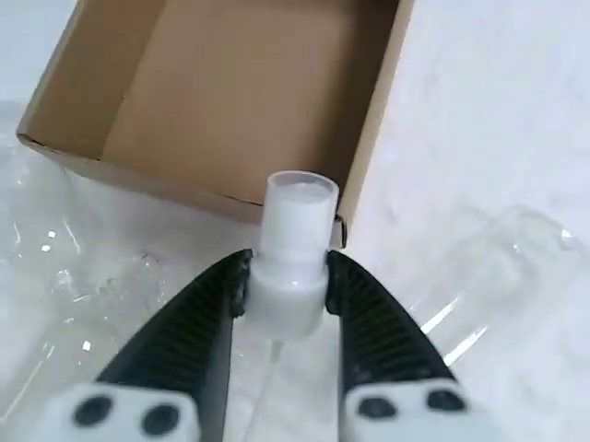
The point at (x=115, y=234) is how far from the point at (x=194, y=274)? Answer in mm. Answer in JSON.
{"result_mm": 55}

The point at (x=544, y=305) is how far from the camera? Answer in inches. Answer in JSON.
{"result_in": 7.8}

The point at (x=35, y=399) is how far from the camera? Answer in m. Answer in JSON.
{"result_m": 0.210}

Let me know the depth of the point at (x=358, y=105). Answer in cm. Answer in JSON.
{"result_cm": 24.5}

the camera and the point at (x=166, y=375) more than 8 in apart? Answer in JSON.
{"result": false}

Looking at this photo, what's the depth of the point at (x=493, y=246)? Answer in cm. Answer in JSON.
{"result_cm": 21.1}

